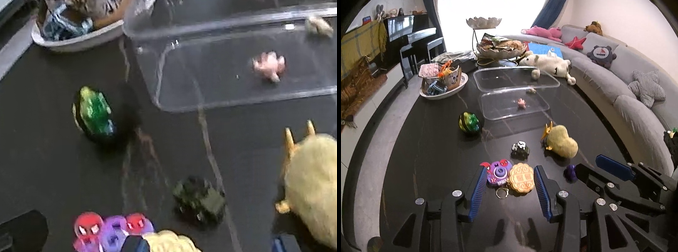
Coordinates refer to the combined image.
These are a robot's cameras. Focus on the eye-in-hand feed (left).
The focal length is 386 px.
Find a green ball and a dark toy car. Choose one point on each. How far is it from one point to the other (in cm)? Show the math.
Green ball: pixel (95, 113), depth ≈ 32.4 cm
Dark toy car: pixel (198, 201), depth ≈ 27.4 cm
Gap in the image plane ≈ 11.4 cm
Depth gap = 32.4 − 27.4 = 5.0 cm
Distance = √(gap in the image plane² + depth gap²) = √(11.4² + 5.0²) = 12.4 cm
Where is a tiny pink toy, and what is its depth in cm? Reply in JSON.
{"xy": [269, 63], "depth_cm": 34.2}
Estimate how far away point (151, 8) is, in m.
0.418
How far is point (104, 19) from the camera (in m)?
0.513
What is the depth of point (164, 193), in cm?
31.3
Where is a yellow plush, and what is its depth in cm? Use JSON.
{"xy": [327, 201], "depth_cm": 22.6}
